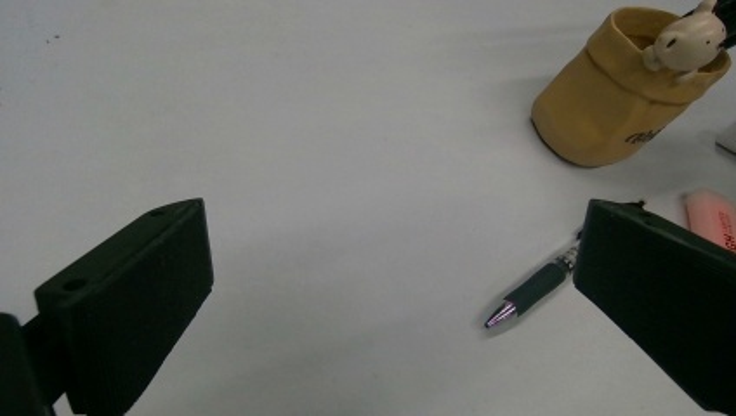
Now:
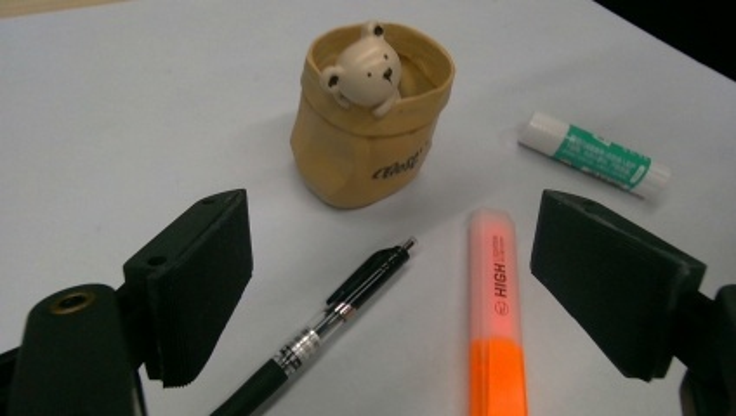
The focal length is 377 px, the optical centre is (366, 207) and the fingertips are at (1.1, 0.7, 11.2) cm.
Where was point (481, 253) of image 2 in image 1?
[708, 224]
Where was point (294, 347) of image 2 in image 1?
[570, 257]
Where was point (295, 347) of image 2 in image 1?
[570, 258]
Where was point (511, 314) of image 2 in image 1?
out of view
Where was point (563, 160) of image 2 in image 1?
out of view
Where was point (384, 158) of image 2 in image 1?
[646, 124]
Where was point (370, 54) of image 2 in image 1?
[703, 26]
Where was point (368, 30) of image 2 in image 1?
[709, 5]
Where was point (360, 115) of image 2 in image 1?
[656, 80]
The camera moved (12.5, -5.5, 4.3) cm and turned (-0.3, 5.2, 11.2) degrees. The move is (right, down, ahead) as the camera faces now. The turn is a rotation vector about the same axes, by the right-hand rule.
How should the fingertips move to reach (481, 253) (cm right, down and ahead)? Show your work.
In image 1: (708, 224)
Lens distortion: small
With the camera's turn undone = (708, 224) rotated by (0.3, -5.2, -11.2) degrees = (647, 162)
Disparity in x = 647 - 481 = 166 px
Pixels from centre = 647 - 366 = 281 px
Depth = (focal length * move right - pixels from centre * move ahead) / disparity = (377 * 12.5 - 281 * 4.3) / 166 = (4712.5 - 1208.3) / 166 = 3504.2 / 166 = 21.1 cm
Right of the camera = (x - centre x) * depth / focal length = (481 - 366) * 21.1 / 377 = 6.4 cm
Down from the camera = (y - centre y) * depth / focal length = (253 - 207) * 21.1 / 377 = 2.6 cm
Offset = (right, down, depth) - fingertips = (6.4, 2.6, 21.1) - (1.1, 0.7, 11.2) = (5.3, 1.9, 9.9) cm
If I closed now, would that point be between the fingertips? no
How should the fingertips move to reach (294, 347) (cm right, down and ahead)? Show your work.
In image 1: (570, 257)
Lens distortion: small
With the camera's turn undone = (570, 257) rotated by (0.3, -5.2, -11.2) degrees = (533, 217)
Disparity in x = 533 - 294 = 239 px
Pixels from centre = 533 - 366 = 167 px
Depth = (focal length * move right - pixels from centre * move ahead) / disparity = (377 * 12.5 - 167 * 4.3) / 239 = (4712.5 - 718.1) / 239 = 3994.4 / 239 = 16.7 cm
Right of the camera = (x - centre x) * depth / focal length = (294 - 366) * 16.7 / 377 = -3.2 cm
Down from the camera = (y - centre y) * depth / focal length = (347 - 207) * 16.7 / 377 = 6.2 cm
Offset = (right, down, depth) - fingertips = (-3.2, 6.2, 16.7) - (1.1, 0.7, 11.2) = (-4.3, 5.5, 5.5) cm
If I closed now, would that point be between the fingertips? no
